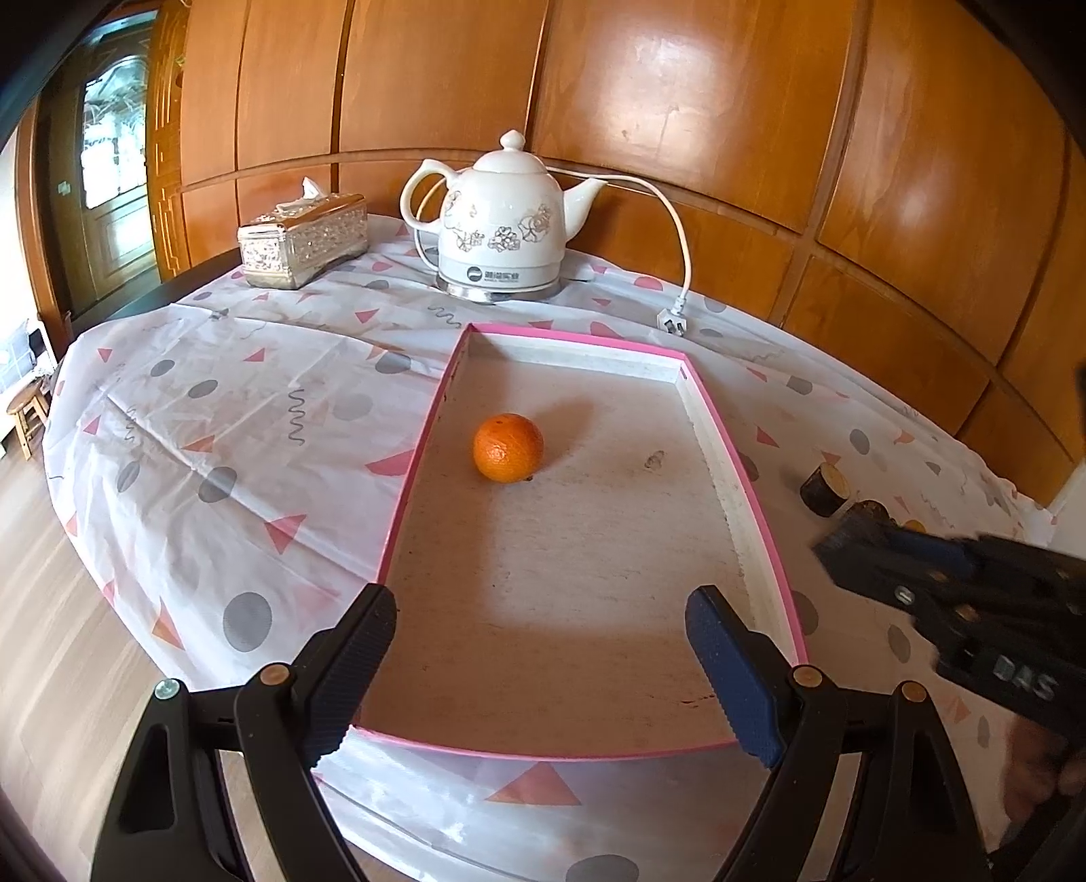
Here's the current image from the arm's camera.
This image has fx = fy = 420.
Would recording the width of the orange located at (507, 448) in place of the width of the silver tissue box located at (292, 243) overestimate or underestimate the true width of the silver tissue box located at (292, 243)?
underestimate

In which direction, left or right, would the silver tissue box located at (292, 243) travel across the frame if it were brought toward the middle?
right

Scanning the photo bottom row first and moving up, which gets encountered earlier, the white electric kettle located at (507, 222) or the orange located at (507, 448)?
the orange

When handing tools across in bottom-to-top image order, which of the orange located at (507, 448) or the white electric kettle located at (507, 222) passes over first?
the orange

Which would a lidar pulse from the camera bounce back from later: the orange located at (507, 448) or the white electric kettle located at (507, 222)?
the white electric kettle

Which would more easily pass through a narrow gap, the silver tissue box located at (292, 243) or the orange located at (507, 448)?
the orange

